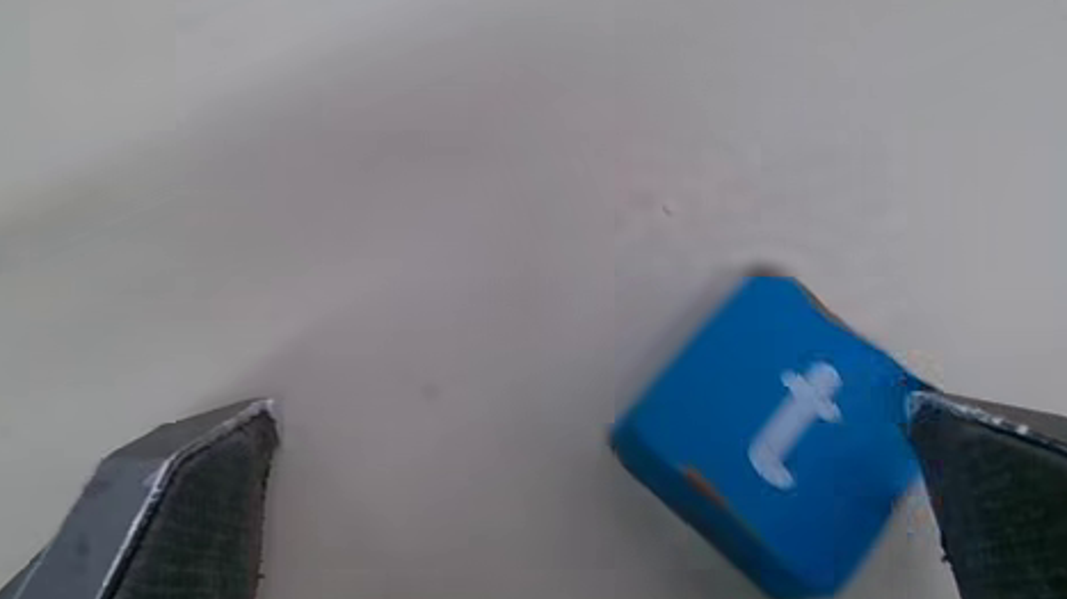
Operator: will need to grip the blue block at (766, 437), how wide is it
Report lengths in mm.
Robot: 29 mm.
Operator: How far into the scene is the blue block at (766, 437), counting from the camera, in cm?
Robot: 10.2 cm.
